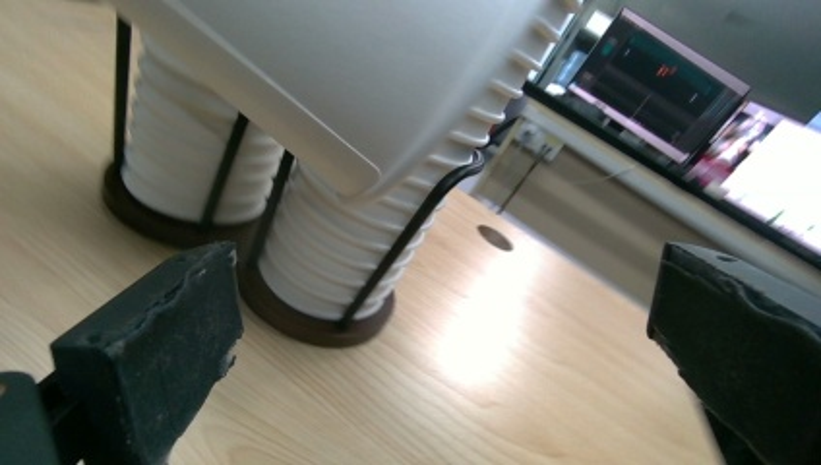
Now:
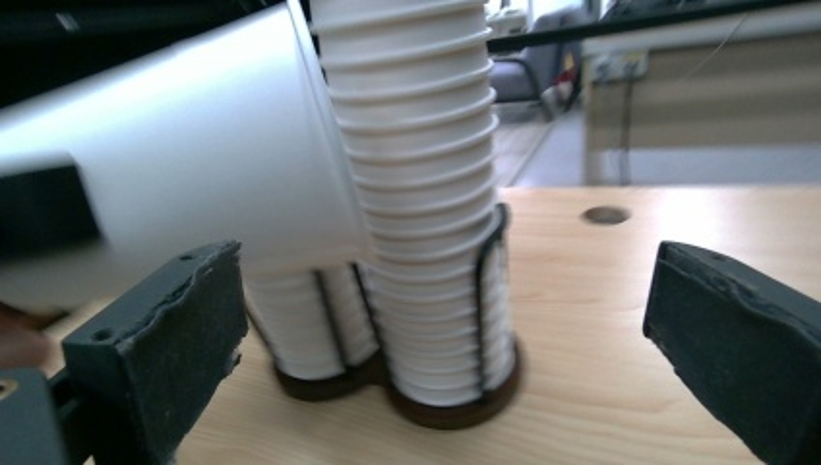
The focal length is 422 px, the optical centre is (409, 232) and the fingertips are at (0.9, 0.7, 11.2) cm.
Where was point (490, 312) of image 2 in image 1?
[400, 262]
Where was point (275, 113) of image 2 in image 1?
out of view
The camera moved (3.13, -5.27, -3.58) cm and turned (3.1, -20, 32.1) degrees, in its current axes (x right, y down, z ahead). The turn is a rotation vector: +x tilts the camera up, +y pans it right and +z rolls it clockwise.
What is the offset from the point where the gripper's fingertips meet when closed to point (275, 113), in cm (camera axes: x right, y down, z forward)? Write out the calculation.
In image 1: out of view, so can't triangulate
Depth by eye: about 10.8 cm
Right of the camera = (x - centre x) * depth / focal length = (275 - 409) * 10.8 / 422 = -3.4 cm
Down from the camera = (y - centre y) * depth / focal length = (113 - 232) * 10.8 / 422 = -3.0 cm
From the fingertips = (right, down, depth) - fingertips = (-3.4, -3.0, 10.8) - (0.9, 0.7, 11.2) = (-4.3, -3.7, -0.4) cm
Between the fingers? no
